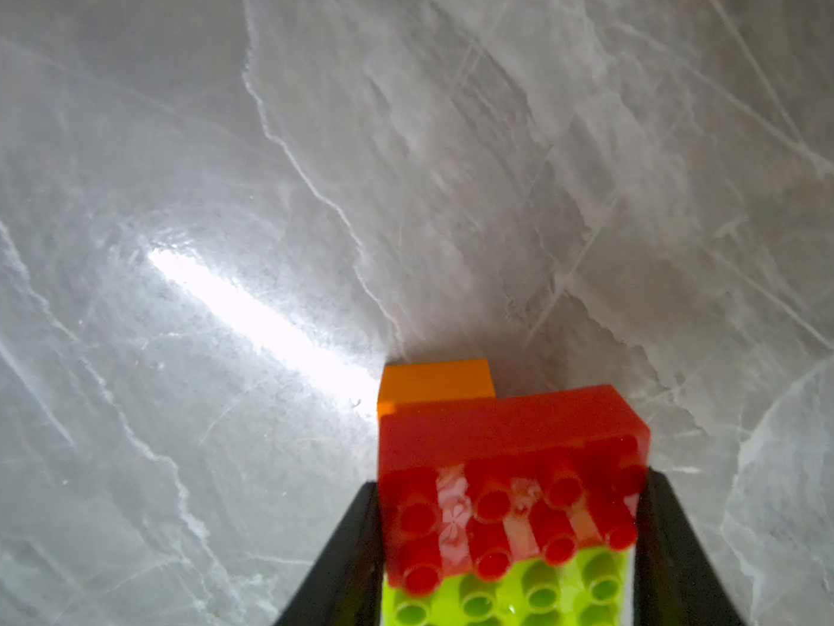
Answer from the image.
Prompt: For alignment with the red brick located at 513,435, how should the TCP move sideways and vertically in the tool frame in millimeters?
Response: Right 8 millimetres and up 16 millimetres

